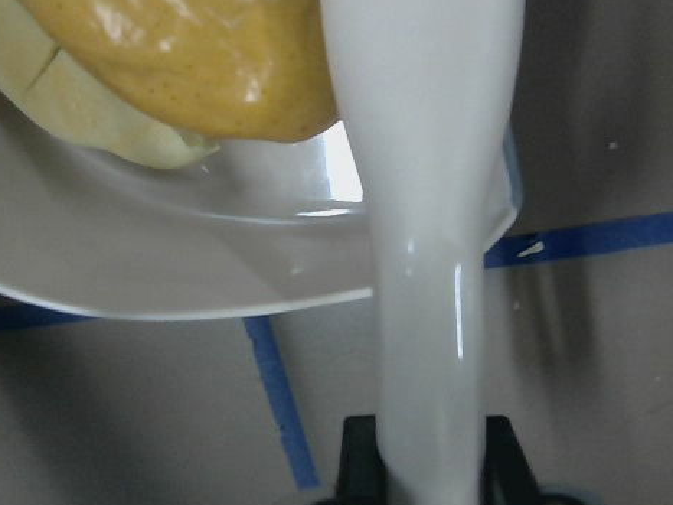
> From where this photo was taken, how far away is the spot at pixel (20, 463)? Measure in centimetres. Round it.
30
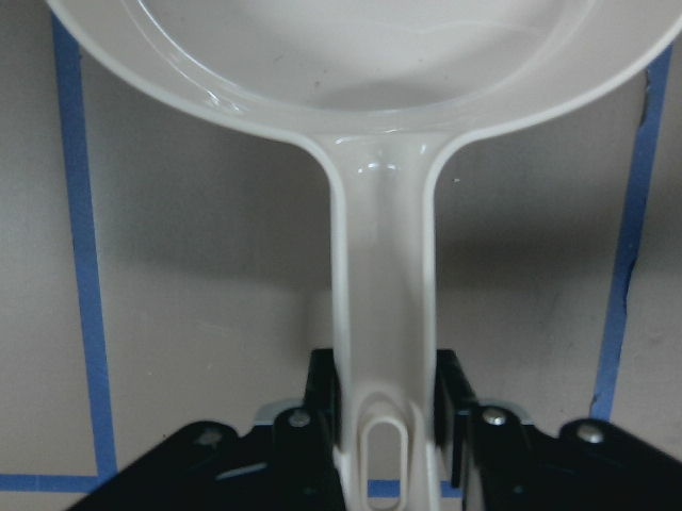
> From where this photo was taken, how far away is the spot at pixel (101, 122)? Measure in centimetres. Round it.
20
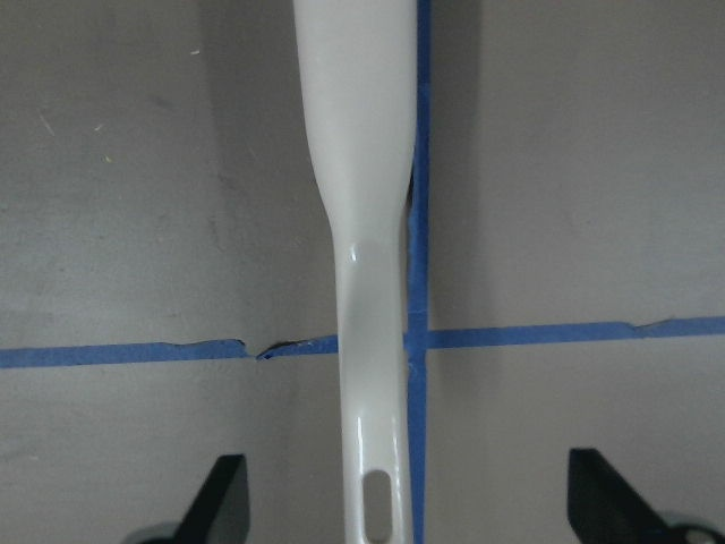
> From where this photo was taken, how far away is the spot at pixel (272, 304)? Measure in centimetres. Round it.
25
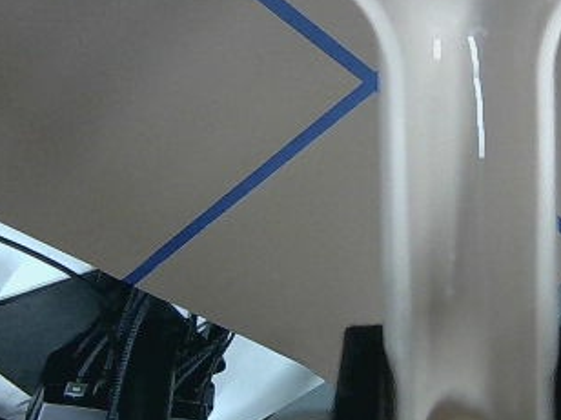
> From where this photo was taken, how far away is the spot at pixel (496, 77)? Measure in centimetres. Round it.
15
